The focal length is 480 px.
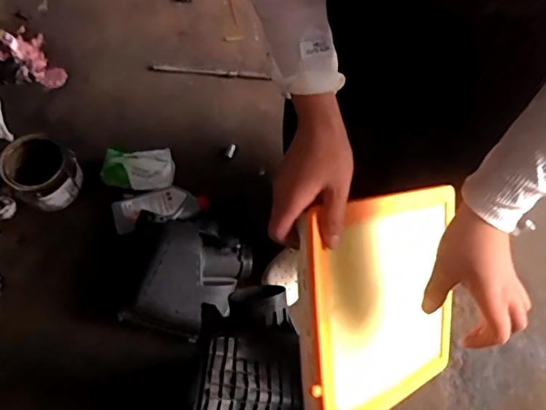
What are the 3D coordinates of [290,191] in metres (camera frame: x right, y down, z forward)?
(0.017, -0.013, 0.466)

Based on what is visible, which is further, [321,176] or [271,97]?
[271,97]

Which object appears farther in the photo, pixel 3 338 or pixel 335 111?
pixel 3 338

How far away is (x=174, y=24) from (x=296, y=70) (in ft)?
3.914

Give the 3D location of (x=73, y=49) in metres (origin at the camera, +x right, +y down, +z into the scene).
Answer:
(-0.602, -0.471, 1.458)

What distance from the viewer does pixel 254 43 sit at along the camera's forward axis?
144.0 centimetres

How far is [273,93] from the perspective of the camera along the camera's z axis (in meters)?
1.378

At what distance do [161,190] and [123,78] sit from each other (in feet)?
1.408

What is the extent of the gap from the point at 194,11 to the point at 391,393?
51.26 inches

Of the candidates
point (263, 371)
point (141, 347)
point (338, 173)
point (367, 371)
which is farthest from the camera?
point (141, 347)

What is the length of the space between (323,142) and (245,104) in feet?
3.194

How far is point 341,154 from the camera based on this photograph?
1.476 ft

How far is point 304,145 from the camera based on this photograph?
0.464 m

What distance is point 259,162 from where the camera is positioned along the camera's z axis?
1.331m

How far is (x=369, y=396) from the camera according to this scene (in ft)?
1.753

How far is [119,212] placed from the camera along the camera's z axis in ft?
3.971

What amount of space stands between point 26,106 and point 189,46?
1.640 feet

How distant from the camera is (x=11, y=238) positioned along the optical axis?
1238mm

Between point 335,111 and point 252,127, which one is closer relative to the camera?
point 335,111

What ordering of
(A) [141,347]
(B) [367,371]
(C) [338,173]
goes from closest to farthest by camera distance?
1. (C) [338,173]
2. (B) [367,371]
3. (A) [141,347]

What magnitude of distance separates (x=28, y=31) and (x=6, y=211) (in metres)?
0.590

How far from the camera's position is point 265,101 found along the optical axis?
54.26 inches

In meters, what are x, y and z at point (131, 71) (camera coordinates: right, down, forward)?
(-0.426, -0.403, 1.456)
